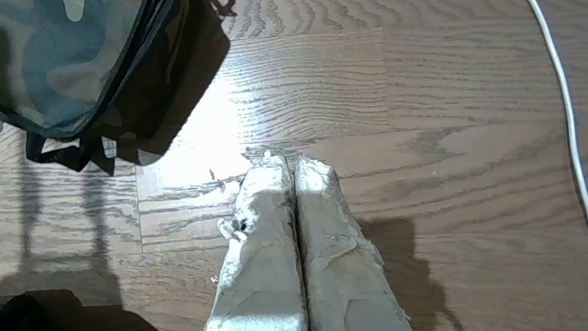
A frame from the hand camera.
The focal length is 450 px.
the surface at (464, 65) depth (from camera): 0.575 meters
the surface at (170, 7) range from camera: 0.407 meters
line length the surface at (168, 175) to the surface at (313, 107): 0.202 meters
